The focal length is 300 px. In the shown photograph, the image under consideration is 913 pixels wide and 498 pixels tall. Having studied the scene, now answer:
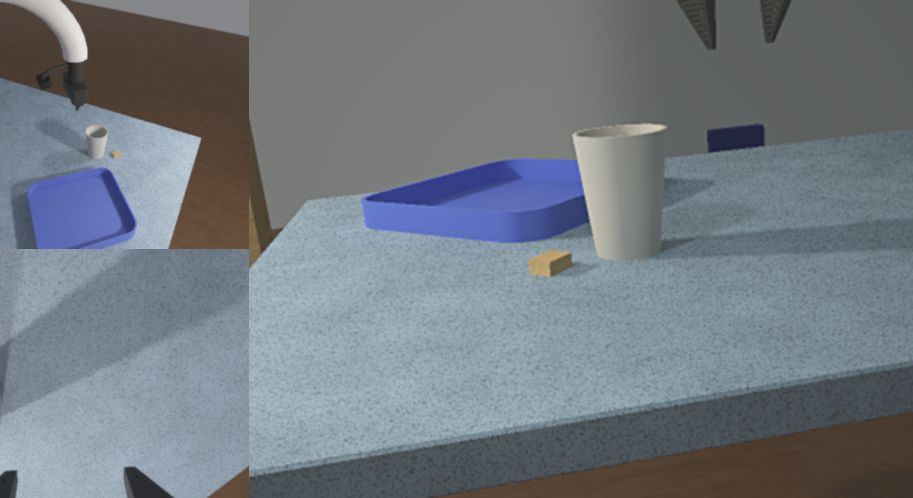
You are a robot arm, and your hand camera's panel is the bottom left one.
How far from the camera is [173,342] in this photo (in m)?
0.284

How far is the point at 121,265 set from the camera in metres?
0.245

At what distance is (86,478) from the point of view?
328 mm

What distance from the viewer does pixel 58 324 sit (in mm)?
253

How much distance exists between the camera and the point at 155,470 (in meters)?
0.343

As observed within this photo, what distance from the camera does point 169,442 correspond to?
33.0cm

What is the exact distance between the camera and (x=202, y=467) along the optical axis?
0.354 m

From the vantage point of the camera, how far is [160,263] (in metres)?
0.252

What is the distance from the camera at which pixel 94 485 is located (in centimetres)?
33.4
